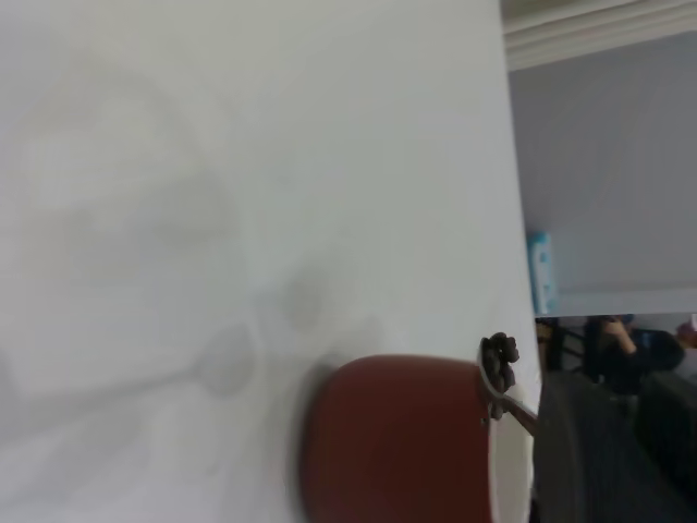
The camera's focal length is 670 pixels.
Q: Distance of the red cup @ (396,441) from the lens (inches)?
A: 10.8 in.
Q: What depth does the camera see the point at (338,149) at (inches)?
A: 14.3 in.
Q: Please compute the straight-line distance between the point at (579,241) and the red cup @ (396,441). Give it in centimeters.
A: 130.4 cm.
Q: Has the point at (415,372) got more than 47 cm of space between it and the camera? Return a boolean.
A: False
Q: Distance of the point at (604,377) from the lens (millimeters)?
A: 4291 mm.
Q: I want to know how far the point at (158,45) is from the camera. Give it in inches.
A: 9.3 in.
